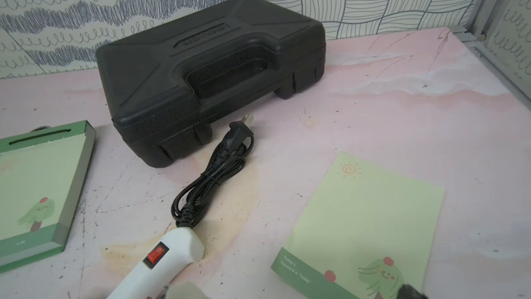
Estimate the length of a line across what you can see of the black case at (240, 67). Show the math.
Physical span ≈ 21.9 cm
Endpoints: (111, 114), (324, 37)
Span in pixels = √((324 - 111)² + (114 - 37)²) = 226 px
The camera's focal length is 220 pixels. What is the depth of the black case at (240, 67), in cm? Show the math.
Depth = focal length × physical span / span in pixels = 220 × 21.9 / 226 = 21.3 cm
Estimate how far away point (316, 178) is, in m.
0.20
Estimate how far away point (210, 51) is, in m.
0.23
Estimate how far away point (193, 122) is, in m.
0.21
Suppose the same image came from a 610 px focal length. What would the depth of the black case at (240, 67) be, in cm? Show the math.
Depth = focal length × physical span / span in pixels = 610 × 21.9 / 226 = 59.1 cm
